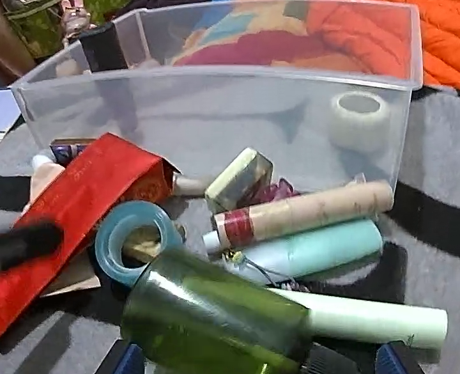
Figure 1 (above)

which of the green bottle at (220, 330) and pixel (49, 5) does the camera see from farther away Pixel (49, 5).
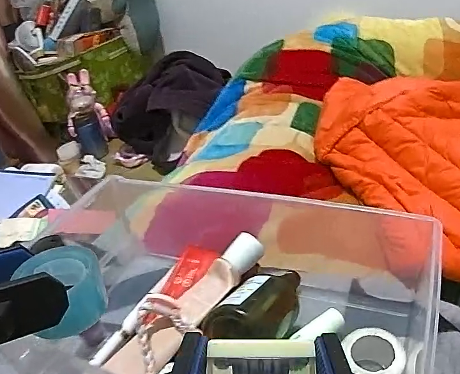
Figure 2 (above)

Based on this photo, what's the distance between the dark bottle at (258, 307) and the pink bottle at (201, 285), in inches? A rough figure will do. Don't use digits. Two inches.
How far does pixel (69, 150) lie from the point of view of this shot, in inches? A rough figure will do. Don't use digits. Forty-four inches.
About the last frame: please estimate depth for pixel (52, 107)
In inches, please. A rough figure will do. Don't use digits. Seventy-two inches.
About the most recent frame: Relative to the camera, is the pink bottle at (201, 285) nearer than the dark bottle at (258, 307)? No.
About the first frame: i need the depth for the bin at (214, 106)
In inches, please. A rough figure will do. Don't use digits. Eight inches.
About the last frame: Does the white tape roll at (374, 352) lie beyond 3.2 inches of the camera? Yes.
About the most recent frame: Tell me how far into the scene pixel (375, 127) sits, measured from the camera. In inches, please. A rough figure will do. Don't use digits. Twenty-one inches.
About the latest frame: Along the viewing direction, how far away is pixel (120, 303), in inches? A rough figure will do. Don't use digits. Twelve inches.
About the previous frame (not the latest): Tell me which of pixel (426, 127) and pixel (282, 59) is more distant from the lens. Pixel (282, 59).
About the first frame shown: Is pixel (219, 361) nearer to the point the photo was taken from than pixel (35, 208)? Yes.
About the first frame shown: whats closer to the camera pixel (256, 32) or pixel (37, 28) Pixel (256, 32).
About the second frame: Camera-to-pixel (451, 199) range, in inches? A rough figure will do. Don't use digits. Sixteen inches.
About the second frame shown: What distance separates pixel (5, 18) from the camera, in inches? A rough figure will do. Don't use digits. Sixty-eight inches.
